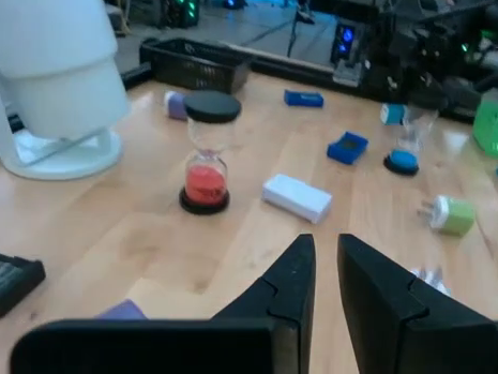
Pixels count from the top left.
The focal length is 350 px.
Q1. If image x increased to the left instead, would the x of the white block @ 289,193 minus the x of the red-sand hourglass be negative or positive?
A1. negative

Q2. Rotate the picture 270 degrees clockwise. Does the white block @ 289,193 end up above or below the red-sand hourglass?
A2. above

